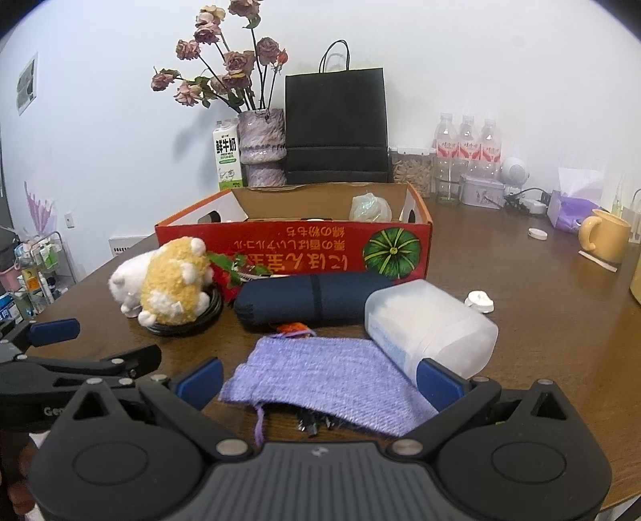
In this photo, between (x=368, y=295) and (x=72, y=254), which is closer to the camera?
(x=368, y=295)

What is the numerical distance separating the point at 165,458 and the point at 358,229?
268mm

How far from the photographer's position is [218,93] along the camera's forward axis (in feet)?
2.126

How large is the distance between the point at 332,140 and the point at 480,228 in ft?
1.345

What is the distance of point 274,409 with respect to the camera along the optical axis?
0.614 ft

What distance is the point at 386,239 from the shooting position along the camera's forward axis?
0.952 ft

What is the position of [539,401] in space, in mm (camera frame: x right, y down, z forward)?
(67, 34, 69)

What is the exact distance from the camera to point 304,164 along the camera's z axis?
2.341 feet

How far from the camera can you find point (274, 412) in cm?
18.4

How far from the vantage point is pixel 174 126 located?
840 mm

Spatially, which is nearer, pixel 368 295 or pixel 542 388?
pixel 542 388

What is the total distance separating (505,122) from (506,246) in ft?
1.575

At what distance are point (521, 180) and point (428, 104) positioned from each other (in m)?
0.321

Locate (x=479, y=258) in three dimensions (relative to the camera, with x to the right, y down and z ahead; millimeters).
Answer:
(220, -44, 373)

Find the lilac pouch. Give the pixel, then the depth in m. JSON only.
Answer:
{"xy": [320, 380], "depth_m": 0.172}

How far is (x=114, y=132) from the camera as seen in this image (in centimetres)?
88.8

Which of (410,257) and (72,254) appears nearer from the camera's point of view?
(410,257)

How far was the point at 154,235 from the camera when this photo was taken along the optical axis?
1.821ft
